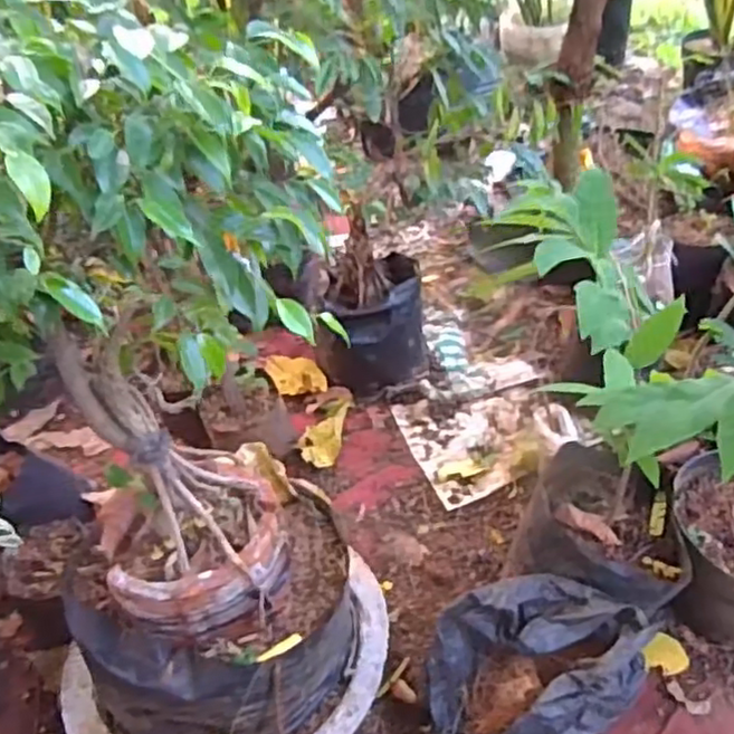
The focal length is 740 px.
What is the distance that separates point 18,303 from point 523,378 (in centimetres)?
90.9

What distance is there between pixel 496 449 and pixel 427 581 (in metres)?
0.250

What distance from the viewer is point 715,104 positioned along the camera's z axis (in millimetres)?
1660

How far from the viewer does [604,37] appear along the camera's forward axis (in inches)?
87.19

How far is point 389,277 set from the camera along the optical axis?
123.0cm

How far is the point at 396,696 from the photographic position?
2.768 ft

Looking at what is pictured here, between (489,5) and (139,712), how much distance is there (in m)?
1.853

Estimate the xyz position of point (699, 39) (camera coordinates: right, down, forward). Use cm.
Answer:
(85.9, -83.6, 195.5)

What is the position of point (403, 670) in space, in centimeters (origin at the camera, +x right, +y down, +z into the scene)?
(4.5, 36.8, 87.3)

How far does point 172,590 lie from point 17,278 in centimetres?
35.3

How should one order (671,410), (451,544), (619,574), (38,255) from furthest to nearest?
(451,544) → (619,574) → (671,410) → (38,255)

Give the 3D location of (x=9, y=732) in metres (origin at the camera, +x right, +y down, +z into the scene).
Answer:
(-0.428, 0.440, 0.868)

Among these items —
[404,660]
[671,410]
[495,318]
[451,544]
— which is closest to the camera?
[671,410]

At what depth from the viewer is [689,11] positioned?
2276mm

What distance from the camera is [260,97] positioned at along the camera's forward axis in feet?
1.828

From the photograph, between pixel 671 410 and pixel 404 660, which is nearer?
pixel 671 410

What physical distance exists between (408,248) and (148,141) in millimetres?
1201

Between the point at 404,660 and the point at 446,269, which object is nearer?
the point at 404,660

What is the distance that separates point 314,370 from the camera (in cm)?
127.4

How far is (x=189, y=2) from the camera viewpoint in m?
1.220

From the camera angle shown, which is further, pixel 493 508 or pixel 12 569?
pixel 493 508

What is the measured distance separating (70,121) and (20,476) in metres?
0.732

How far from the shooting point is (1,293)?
1.343ft
